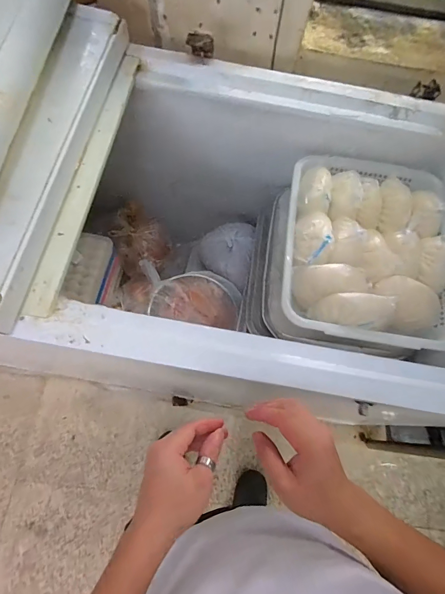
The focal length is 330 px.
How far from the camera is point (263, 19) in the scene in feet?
2.510

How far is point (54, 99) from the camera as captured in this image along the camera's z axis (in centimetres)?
57.4

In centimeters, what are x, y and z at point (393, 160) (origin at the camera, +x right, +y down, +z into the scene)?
(43.0, -34.1, 83.6)

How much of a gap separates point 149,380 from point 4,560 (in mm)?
790

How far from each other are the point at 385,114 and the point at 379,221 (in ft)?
0.772

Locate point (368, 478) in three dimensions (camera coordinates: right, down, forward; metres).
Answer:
(0.634, 0.788, 1.445)

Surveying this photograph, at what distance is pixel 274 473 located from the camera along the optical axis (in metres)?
0.351

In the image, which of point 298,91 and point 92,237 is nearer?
point 298,91

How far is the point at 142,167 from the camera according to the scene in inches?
43.01

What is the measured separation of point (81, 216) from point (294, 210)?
1.420ft

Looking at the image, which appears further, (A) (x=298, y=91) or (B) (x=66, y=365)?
(B) (x=66, y=365)

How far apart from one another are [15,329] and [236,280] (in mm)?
626

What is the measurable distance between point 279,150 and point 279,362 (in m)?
0.776

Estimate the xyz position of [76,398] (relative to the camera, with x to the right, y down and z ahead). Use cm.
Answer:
(-61.0, 42.2, 139.0)

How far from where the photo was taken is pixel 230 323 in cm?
92.0

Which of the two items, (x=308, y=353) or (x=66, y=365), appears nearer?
(x=308, y=353)

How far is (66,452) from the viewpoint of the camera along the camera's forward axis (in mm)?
1333

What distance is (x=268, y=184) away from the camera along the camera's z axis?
1.116 meters

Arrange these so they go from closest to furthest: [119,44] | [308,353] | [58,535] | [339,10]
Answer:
[308,353] → [119,44] → [339,10] → [58,535]

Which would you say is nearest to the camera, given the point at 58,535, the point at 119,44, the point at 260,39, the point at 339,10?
the point at 119,44

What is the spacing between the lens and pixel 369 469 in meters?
1.452

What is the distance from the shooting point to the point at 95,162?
24.11 inches

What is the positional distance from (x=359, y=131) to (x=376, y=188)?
0.243m
